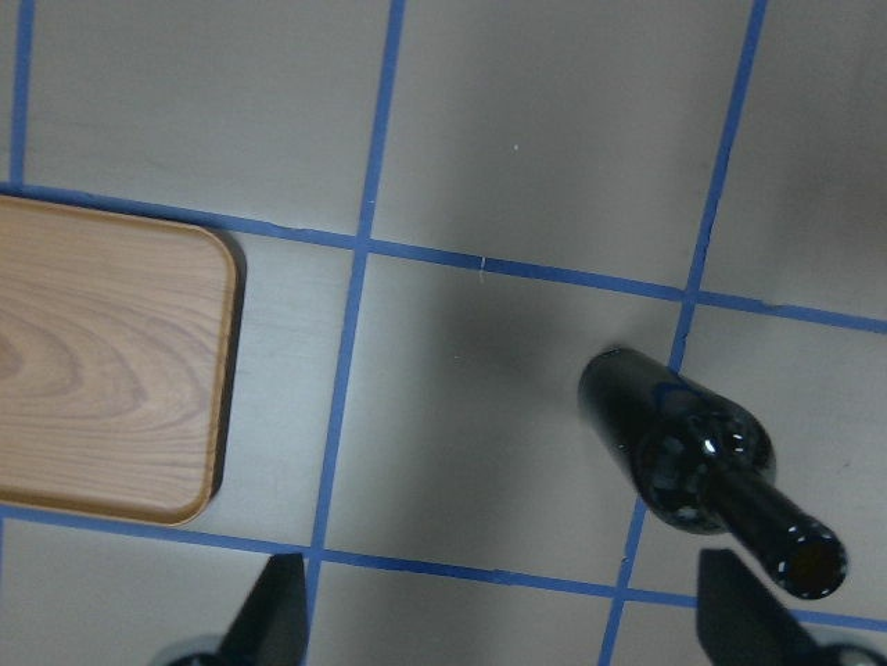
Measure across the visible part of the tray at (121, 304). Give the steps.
True size ~ 22.4 cm
Edge pixels: (90, 514), (124, 216)
Apparent size = sqrt((124 - 90)**2 + (514 - 216)**2) = 300 px
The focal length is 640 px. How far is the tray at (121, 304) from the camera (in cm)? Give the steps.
Distance from the camera = focal length * true size / apparent size = 640 * 22.4 / 300 = 47.8 cm
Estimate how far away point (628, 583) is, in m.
0.51
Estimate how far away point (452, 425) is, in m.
0.48
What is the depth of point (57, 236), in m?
0.45
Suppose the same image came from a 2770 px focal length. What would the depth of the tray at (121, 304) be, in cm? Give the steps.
Distance from the camera = focal length * true size / apparent size = 2770 * 22.4 / 300 = 206.8 cm
